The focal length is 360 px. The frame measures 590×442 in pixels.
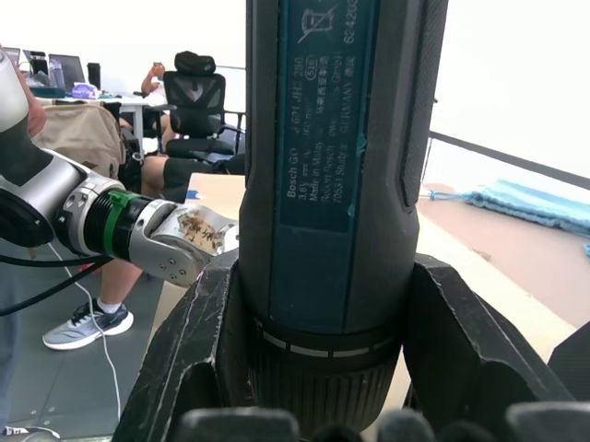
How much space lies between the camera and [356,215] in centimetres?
6.4

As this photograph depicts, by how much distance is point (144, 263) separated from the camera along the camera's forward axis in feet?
0.949

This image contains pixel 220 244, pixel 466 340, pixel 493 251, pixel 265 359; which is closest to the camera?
pixel 466 340

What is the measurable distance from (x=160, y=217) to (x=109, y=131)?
3.418ft

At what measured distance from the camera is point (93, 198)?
0.945 feet

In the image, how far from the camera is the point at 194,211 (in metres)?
0.296

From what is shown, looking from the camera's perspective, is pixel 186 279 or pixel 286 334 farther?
pixel 186 279

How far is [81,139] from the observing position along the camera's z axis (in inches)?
43.99

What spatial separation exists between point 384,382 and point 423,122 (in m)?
0.059

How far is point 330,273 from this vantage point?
0.222ft

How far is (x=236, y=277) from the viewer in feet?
0.259

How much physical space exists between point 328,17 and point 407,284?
2.08 inches

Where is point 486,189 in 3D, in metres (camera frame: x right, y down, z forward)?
(0.380, -0.064, 0.729)

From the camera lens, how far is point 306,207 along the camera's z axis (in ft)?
0.213

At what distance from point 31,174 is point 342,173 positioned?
0.294 m

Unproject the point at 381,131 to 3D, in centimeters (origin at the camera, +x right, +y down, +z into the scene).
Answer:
(1.4, -1.5, 6.0)

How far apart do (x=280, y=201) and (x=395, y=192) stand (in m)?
0.020

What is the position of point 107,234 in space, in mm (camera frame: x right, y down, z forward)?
(-151, 11, 285)

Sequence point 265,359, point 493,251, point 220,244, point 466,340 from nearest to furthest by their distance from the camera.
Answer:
1. point 466,340
2. point 265,359
3. point 220,244
4. point 493,251

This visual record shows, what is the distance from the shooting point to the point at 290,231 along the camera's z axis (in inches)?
2.63

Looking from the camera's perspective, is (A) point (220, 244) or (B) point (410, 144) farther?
(A) point (220, 244)

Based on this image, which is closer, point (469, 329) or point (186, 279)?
point (469, 329)
